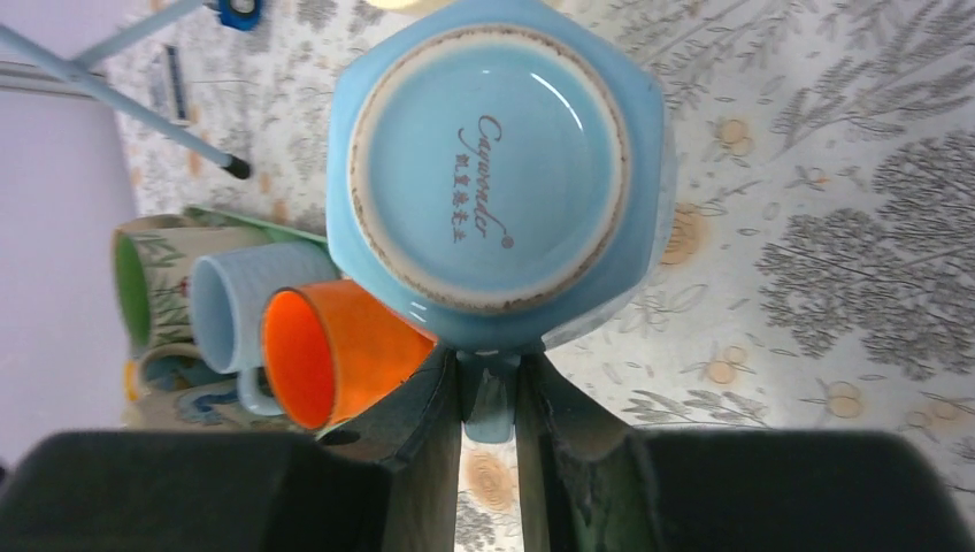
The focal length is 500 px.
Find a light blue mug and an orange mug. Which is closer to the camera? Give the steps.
Light blue mug: at (503, 163), depth ~ 9.2 cm
Orange mug: at (343, 351), depth ~ 27.4 cm
Compare the depths: 9.2 < 27.4
Closer to the camera: light blue mug
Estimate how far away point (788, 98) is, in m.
0.20
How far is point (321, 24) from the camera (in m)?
0.39
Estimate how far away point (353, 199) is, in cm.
9.0
